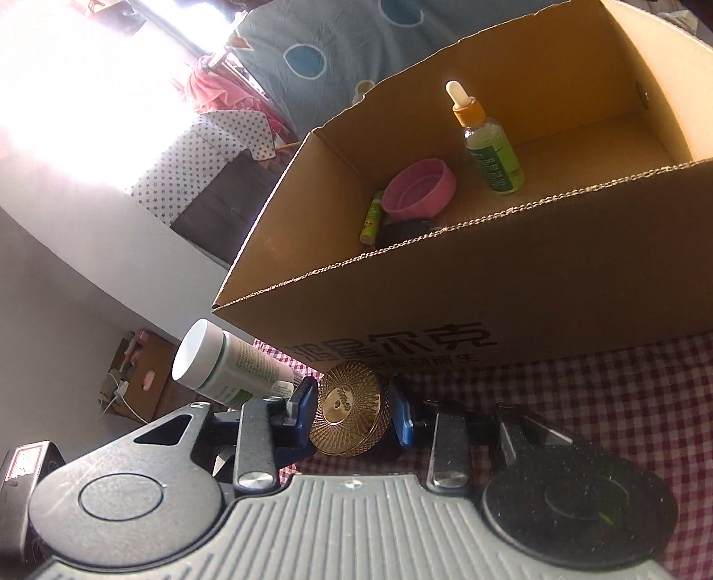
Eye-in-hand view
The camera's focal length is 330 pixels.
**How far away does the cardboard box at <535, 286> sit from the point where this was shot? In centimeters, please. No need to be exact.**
10 centimeters

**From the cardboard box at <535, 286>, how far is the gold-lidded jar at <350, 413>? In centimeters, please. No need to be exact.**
9 centimeters

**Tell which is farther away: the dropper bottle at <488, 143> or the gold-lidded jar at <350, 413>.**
The dropper bottle

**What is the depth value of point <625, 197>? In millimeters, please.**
58 millimeters

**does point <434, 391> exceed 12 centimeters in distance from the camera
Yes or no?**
Yes

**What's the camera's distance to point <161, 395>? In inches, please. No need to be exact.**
34 inches

